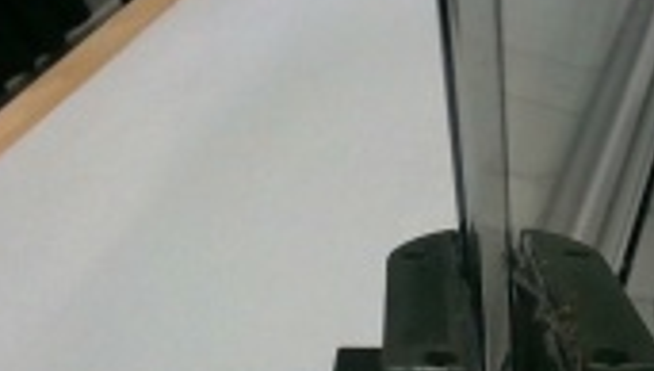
**Question:** From where this photo was taken, how far away is pixel (59, 369), in centimeters? Leave out the unit.
**Answer:** 25.6

**Question:** Give the depth of pixel (384, 63) relative to the camera. [centimeters] Leave out the unit.
**Answer:** 34.9

**Question:** Which one is deeper in the image, pixel (131, 139) or pixel (196, 342)?
**Answer:** pixel (131, 139)

**Question:** Distance from pixel (384, 63) to pixel (151, 261), in centimeters? Leave out the unit.
**Answer:** 12.9

**Question:** Estimate the camera's range to pixel (277, 288). [centimeters] Leave out the unit.
**Answer:** 24.9

**Question:** What distance separates pixel (170, 1) from the camera, in centimeters? Leave out the unit.
**Answer:** 56.6

**Question:** How far is pixel (151, 261) from where the picture was taken, in centimeters? Leave out the unit.
**Answer:** 28.8

**Question:** What is the direct line distance between pixel (59, 369) and pixel (170, 1), in centimeters? Leave out the unit.
**Answer:** 35.6

